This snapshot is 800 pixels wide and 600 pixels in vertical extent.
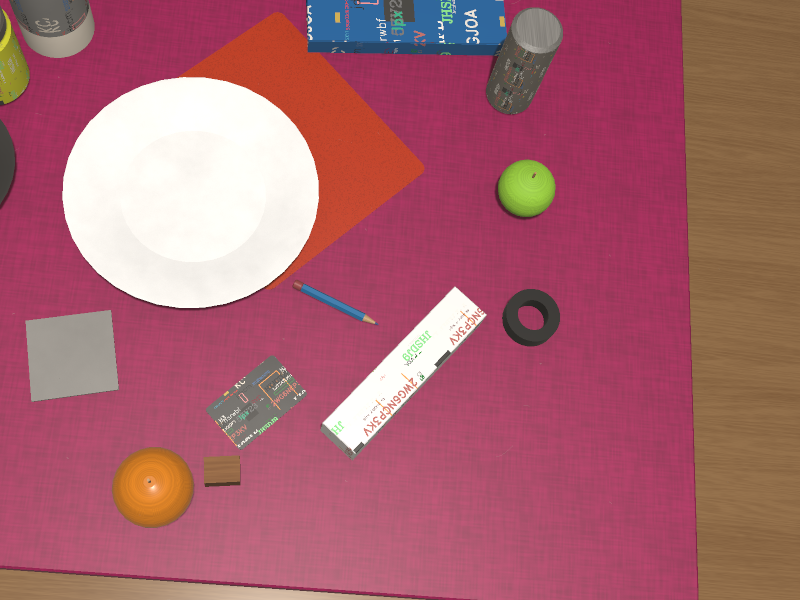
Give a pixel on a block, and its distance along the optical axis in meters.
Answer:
[222,471], 0.972 meters

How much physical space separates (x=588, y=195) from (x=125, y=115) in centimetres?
50.1

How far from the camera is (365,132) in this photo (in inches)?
44.37

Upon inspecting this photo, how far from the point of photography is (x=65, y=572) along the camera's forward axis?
3.118ft

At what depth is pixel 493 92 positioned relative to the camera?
1.133m

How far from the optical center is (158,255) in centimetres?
104.9

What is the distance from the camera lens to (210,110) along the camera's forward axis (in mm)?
1100

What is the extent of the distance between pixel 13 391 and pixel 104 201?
20.9 cm

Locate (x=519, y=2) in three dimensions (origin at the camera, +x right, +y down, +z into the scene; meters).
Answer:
(0.138, -0.345, 1.205)

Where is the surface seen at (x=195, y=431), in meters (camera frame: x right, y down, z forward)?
(-0.197, 0.127, 1.003)

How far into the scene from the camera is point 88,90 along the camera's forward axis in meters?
1.102

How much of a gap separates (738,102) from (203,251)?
4.535ft

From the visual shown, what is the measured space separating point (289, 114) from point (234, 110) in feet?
0.196

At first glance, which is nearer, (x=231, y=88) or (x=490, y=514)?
(x=490, y=514)

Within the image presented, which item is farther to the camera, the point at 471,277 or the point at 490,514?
the point at 471,277

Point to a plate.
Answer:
[190, 192]

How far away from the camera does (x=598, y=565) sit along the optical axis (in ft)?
3.319

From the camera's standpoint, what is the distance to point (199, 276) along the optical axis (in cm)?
104.2

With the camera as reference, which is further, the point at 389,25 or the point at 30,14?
the point at 389,25
